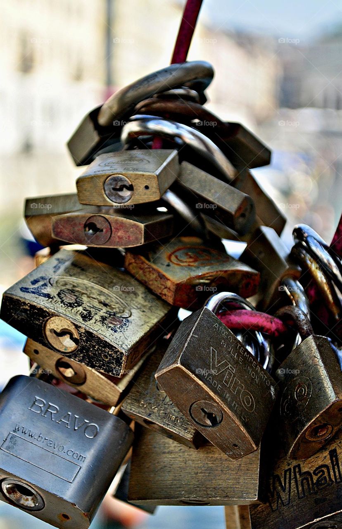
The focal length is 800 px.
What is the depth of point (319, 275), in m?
0.282
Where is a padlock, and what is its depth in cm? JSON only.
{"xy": [217, 382], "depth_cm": 23.0}
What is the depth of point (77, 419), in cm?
26.7
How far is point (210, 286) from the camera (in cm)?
28.0
